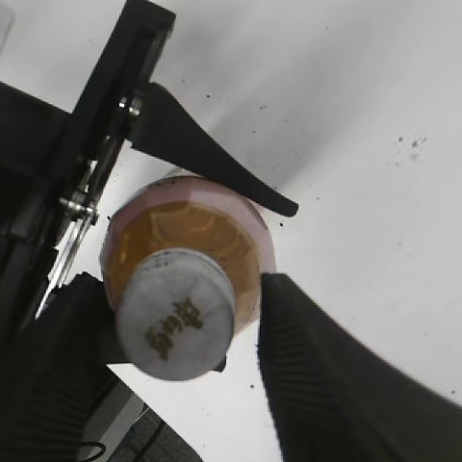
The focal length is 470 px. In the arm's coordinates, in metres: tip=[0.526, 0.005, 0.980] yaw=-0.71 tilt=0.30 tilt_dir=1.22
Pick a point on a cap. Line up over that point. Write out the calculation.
Cap: pixel (175, 326)
Spot straight below the gripper: (179, 312)
Error right in the image ≈ 0.000 m
Error up in the image ≈ 0.001 m
Image right, in the arm's axes = (cos(yaw), sin(yaw)) = (cos(-0.71), sin(-0.71)) = (0.758, -0.652)
Image up, in the arm's axes = (-sin(yaw), cos(yaw)) = (0.652, 0.758)
Move = error right × image right + error up × image up = 0.000 × (0.758, -0.652) + 0.001 × (0.652, 0.758) = (0.001, 0.001) m
Target = tip + move = (0.526, 0.005) + (0.001, 0.001) = (0.527, 0.006) m
Distance to move = √(0.001² + 0.001²) = 0.001 m
Lined up before moving (within 0.02 m)? 0.001 < 0.02, so yes
